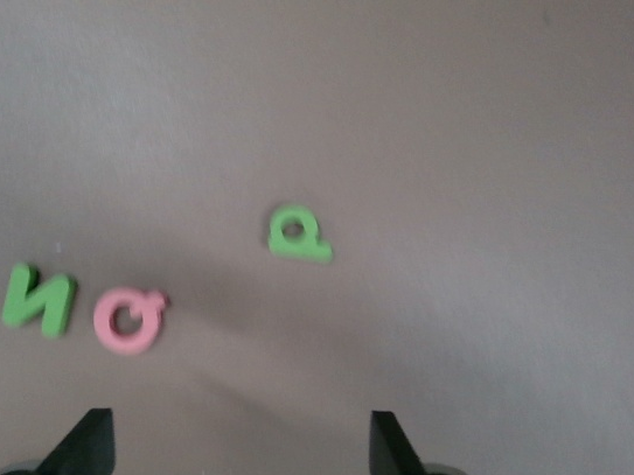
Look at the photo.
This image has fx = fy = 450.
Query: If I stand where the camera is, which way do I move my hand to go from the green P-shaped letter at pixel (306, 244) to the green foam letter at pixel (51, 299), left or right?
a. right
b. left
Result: b. left
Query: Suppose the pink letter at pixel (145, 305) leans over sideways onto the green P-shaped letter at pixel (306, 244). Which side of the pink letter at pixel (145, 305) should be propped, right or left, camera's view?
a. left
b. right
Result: b. right
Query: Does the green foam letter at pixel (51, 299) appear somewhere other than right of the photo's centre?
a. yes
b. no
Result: a. yes
